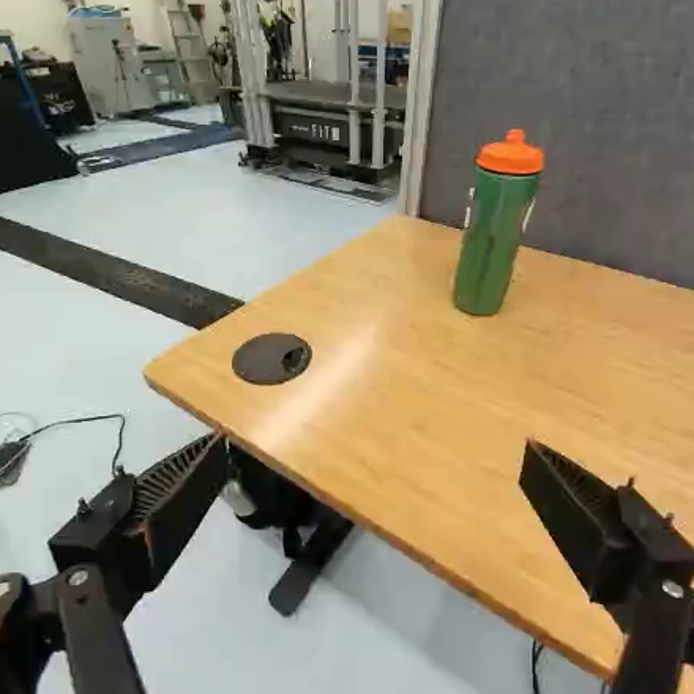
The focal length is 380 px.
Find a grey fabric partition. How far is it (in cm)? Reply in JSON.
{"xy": [644, 125], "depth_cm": 55.1}
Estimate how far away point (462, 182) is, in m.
0.74
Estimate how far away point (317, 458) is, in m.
0.35
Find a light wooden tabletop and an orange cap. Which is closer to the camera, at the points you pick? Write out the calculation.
Light wooden tabletop: at (675, 377), depth ≈ 44.1 cm
Orange cap: at (510, 158), depth ≈ 40.0 cm
Compare the depths: 40.0 < 44.1
Closer to the camera: orange cap
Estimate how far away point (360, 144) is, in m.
2.55
